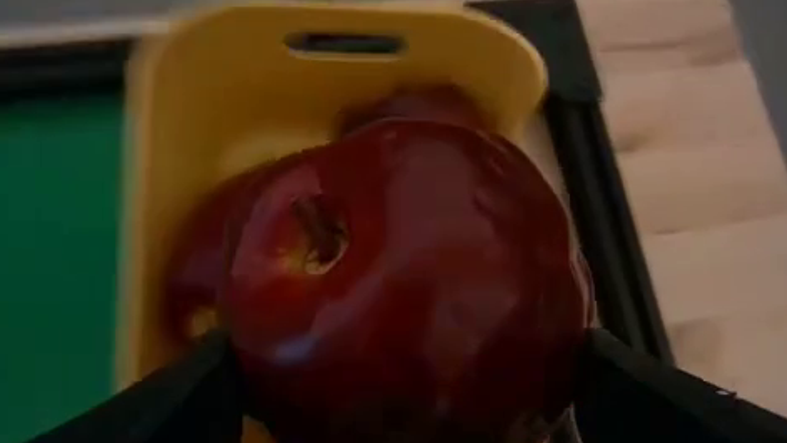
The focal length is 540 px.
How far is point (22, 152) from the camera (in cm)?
25.7
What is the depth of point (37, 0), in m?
1.153
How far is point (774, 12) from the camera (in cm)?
128.8
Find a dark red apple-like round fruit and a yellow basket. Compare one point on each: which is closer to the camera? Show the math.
Dark red apple-like round fruit: pixel (401, 303), depth ~ 8.0 cm
Yellow basket: pixel (239, 97), depth ~ 23.0 cm
Depths: 8.0 < 23.0
Closer: dark red apple-like round fruit
